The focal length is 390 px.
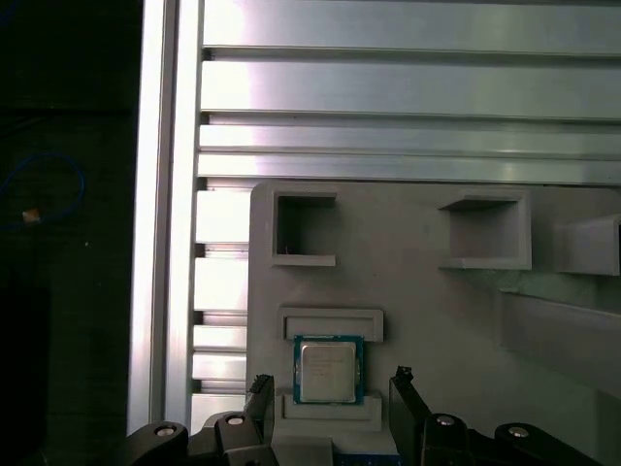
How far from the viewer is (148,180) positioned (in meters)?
0.230

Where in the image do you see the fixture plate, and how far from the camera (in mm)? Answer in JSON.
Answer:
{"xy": [417, 321], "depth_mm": 220}

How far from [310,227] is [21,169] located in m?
1.223

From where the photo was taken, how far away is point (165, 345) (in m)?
0.230

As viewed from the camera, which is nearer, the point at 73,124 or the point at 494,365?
the point at 494,365

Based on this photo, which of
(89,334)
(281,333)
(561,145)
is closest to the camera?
(281,333)

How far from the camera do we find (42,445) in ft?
3.503

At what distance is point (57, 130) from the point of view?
1.102 meters

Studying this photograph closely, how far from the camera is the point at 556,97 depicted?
0.231 meters

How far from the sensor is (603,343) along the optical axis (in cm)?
14.1

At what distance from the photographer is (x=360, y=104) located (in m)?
0.233

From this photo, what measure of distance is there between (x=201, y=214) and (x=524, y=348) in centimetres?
19.2

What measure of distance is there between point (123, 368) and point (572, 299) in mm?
1135

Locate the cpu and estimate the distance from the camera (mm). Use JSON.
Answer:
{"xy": [329, 371], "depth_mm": 205}

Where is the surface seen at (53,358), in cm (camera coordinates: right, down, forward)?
(-72.0, 34.0, 107.3)

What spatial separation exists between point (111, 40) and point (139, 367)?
119.4 centimetres

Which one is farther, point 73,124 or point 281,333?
point 73,124

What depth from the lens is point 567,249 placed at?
0.699 ft

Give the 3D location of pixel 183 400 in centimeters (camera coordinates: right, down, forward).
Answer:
(-7.4, 9.6, 22.7)
